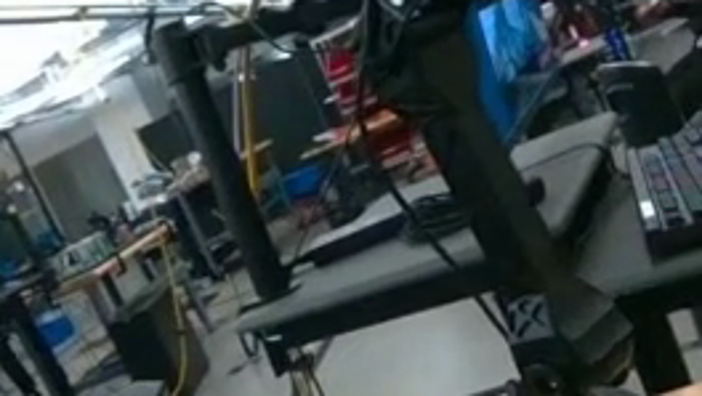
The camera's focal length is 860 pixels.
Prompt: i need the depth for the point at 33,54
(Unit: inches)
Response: I'd say 204.8 inches.

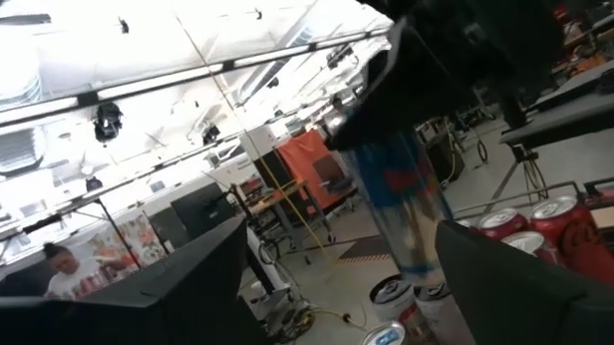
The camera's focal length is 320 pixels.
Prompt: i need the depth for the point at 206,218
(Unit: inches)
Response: I'd say 125.1 inches.

